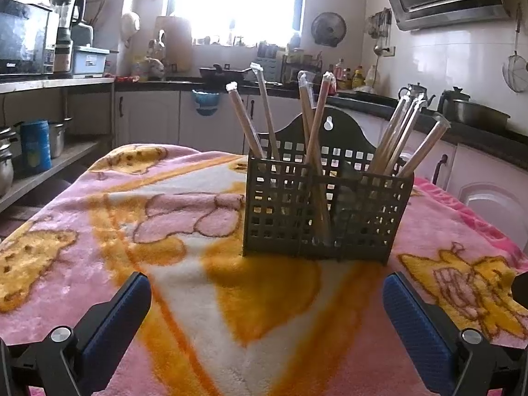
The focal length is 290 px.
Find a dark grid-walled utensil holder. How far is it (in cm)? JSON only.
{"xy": [367, 205], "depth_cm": 28.8}
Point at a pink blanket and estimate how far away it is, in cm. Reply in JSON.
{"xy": [277, 365], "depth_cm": 17.8}
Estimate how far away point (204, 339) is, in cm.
19.5
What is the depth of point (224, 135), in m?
1.706
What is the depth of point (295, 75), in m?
2.050
